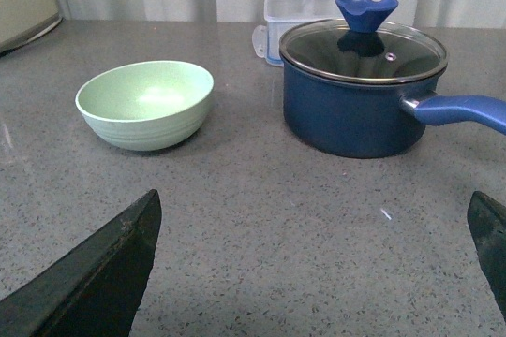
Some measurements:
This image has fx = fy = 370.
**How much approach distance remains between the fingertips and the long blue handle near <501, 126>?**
~5.7 in.

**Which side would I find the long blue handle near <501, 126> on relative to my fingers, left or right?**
Right.

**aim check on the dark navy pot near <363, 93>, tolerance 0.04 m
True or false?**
False.

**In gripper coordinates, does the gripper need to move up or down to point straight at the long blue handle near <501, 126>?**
Down.

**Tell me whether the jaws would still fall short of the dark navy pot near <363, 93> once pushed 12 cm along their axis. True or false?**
True.

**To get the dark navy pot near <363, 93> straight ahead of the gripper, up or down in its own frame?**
Down.

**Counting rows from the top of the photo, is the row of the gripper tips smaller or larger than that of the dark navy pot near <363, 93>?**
Larger.

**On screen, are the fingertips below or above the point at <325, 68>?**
Below.

